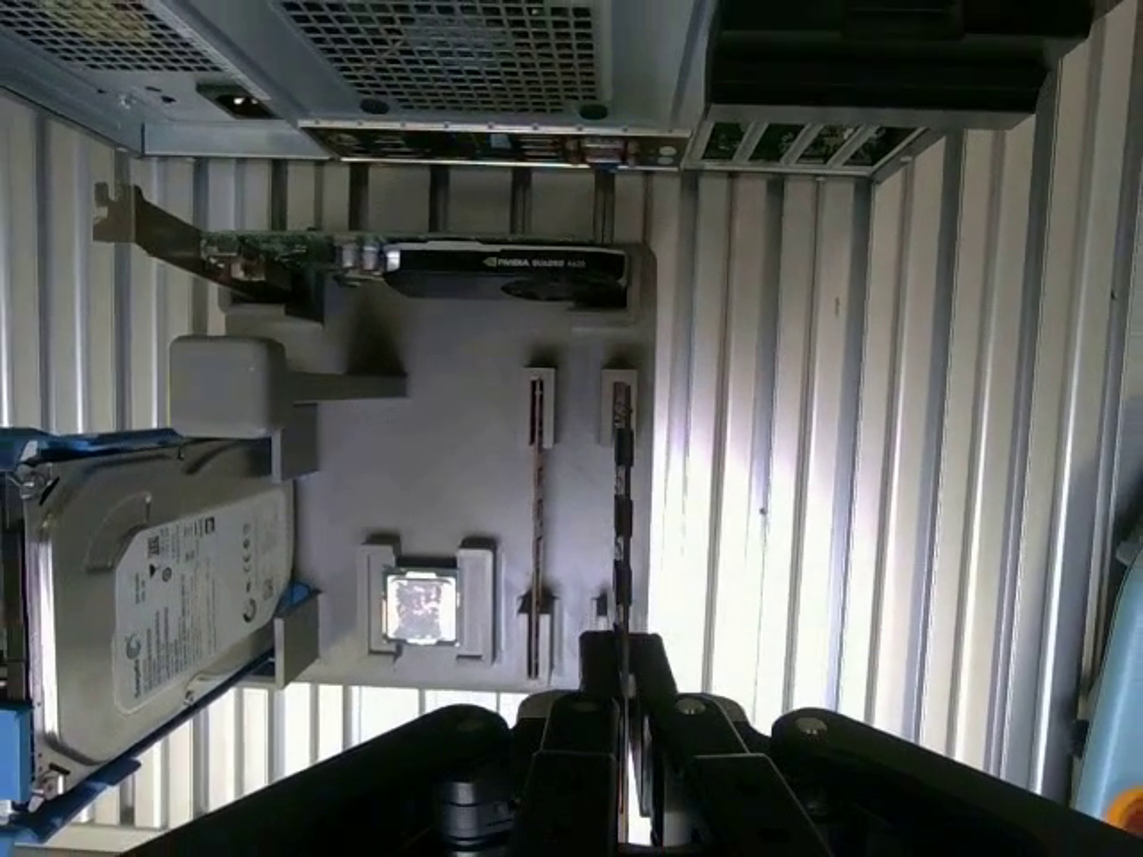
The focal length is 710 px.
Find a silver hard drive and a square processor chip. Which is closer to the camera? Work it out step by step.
Silver hard drive: pixel (156, 563), depth ≈ 24.1 cm
Square processor chip: pixel (422, 602), depth ≈ 32.9 cm
Comparison: 24.1 < 32.9
Answer: silver hard drive
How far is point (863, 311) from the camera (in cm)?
32.7
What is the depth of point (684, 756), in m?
0.101
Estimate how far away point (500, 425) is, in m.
0.332
